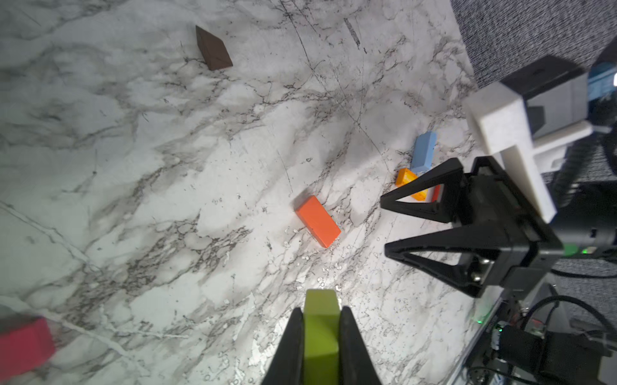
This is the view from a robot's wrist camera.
Which has the larger depth value, the dark brown block at 214,50 or the lime block at 320,329?
Answer: the dark brown block
What is the depth value of the light blue bar at 423,151 (inches)?
Answer: 13.9 inches
How much more remote from the camera is the spot at 392,163 than the spot at 447,241 (inches)?
Answer: 7.6 inches
dist the dark brown block at 214,50 to the lime block at 320,329 (inches)?
Answer: 10.4 inches
the spot at 489,53 further from lens than the spot at 433,215
(yes/no)
Answer: yes
